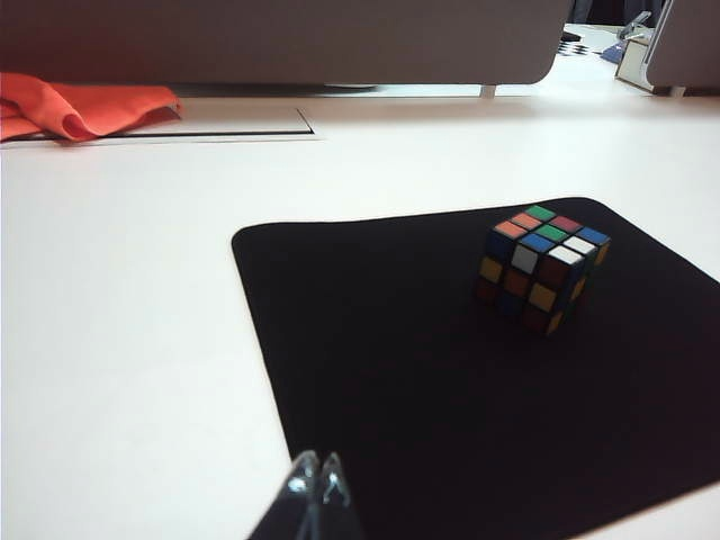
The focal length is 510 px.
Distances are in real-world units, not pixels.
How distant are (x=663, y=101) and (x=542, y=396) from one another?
816mm

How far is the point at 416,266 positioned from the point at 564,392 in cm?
14.0

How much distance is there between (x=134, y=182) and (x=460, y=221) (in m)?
0.291

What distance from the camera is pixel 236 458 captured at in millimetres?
241

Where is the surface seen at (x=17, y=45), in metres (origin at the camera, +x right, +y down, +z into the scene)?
(-0.384, -0.246, 0.555)

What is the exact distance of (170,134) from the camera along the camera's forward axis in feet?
1.804

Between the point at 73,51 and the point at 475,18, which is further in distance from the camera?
the point at 475,18

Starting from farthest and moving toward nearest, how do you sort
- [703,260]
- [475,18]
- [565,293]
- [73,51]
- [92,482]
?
[475,18] → [73,51] → [703,260] → [565,293] → [92,482]

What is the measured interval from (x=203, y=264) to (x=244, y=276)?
0.034 meters

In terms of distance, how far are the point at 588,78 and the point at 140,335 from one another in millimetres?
970

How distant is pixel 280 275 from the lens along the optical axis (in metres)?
0.359

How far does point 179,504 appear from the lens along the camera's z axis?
220 millimetres

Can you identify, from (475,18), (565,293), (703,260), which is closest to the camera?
(565,293)

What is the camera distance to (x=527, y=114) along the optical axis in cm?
74.9

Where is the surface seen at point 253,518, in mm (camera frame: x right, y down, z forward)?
(-49, 105, 218)

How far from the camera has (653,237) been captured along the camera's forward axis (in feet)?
1.518

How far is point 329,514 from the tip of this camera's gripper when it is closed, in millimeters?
15

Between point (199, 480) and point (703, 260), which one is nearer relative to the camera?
point (199, 480)

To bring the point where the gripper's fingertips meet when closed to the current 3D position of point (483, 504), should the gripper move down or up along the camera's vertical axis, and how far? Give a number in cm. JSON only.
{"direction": "down", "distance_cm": 6.7}

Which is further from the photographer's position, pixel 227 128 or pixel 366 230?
pixel 227 128

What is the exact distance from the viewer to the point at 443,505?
0.228 m

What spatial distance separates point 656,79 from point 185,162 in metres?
0.818

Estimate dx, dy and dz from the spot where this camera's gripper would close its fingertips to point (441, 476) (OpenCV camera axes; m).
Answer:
(0.043, 0.058, 0.145)

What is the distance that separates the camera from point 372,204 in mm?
467

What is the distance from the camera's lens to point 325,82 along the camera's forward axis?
693 millimetres

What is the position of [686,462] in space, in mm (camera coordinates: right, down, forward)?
(161, 97, 260)

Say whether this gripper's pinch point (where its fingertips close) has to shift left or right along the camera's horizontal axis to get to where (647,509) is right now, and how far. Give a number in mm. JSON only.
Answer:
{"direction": "right", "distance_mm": 138}
